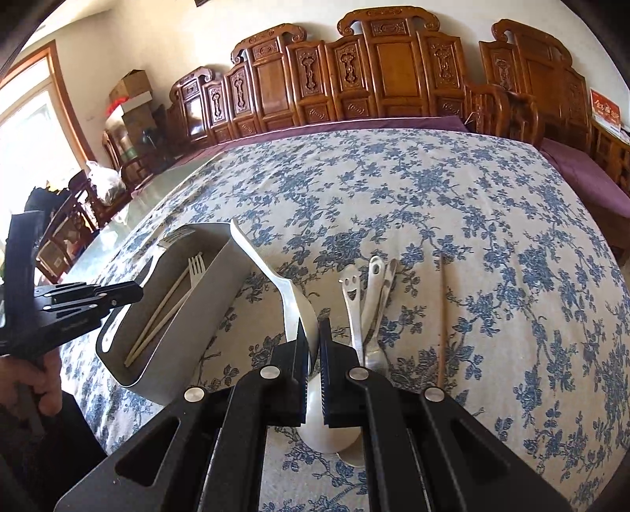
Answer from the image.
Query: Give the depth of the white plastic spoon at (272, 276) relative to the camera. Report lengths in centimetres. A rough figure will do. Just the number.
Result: 15
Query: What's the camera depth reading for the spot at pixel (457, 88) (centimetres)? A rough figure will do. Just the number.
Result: 77
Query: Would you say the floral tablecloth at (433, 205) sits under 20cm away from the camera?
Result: No
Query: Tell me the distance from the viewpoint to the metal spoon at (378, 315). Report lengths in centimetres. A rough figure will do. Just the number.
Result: 20
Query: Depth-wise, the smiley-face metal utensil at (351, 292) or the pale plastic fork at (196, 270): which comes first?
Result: smiley-face metal utensil
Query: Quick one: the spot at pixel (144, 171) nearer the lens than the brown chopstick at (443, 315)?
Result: No
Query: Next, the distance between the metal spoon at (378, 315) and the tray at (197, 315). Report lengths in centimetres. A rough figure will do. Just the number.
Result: 16
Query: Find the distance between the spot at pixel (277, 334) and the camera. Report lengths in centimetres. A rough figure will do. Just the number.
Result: 21
